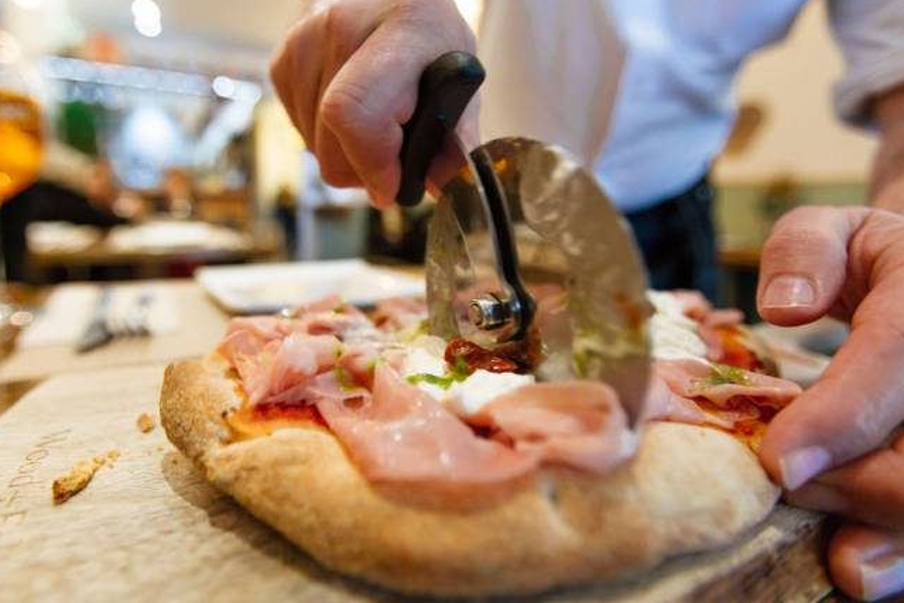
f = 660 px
Tell me the distance between the camera and the pizza at (478, 445). Measure in cm. Answer: 24
how far behind the pizza crust at (488, 535), depth-wise, is the pizza cutter at (527, 247)? Measure in cm. Answer: 7
Depth comparison between point (345, 473) and point (411, 41): which is farther? Answer: point (411, 41)
Along the viewing direction, how far away is point (827, 454)? Measure in cm. Answer: 24
Guess how far point (377, 137) is from the lens. Measure in cm. Answer: 33
Work out how far the pizza cutter at (527, 247) is from the pizza crust at (488, 535). Measure in cm. Answer: 12
